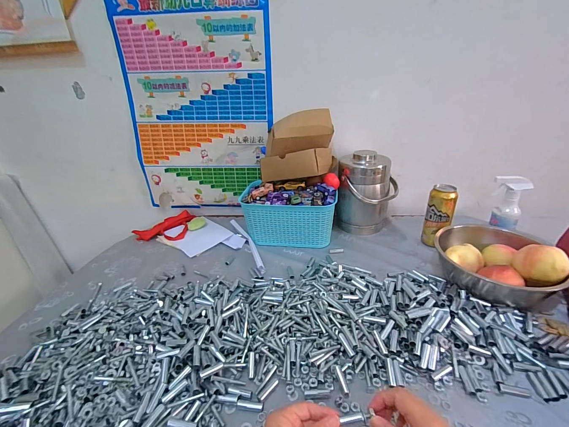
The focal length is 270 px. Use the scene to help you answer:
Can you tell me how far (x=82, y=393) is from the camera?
406 mm

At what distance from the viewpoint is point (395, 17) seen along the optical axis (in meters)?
0.716

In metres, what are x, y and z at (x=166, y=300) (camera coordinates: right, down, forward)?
(-0.256, 0.189, 0.584)

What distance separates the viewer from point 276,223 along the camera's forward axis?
0.766 m

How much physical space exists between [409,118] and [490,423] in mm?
758

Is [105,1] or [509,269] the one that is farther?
[105,1]

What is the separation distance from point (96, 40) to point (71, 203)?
0.620 meters

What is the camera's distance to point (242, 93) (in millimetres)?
831

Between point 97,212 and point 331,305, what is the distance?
1037mm

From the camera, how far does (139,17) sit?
767 millimetres

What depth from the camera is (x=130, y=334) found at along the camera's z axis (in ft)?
1.630

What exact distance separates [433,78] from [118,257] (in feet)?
3.496

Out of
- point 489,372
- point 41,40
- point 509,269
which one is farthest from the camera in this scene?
point 41,40

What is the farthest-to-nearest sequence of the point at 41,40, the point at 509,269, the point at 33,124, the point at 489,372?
the point at 33,124, the point at 41,40, the point at 509,269, the point at 489,372

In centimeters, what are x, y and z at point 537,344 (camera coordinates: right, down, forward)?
(43.5, 22.5, 46.5)

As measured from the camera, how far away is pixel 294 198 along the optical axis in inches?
28.60

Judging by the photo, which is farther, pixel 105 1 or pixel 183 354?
pixel 105 1

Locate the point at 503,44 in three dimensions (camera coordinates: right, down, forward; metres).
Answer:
(0.609, -0.470, 0.752)

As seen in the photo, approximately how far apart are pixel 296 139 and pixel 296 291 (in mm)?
398

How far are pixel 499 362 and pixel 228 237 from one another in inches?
26.75

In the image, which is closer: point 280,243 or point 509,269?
point 509,269

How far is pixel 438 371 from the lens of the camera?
17.10 inches

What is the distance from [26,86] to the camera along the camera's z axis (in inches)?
34.51
